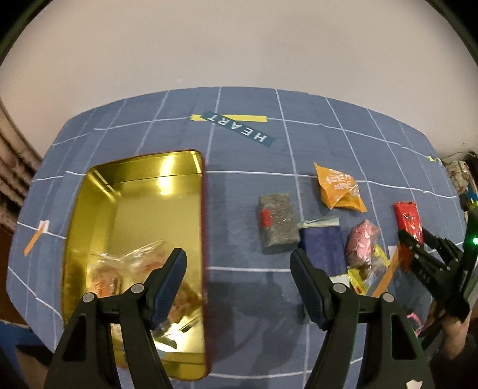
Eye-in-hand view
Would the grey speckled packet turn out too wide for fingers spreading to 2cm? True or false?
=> true
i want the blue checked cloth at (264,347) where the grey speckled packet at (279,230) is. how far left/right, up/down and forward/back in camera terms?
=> 1.4cm right, 12.3cm up, 3.6cm forward
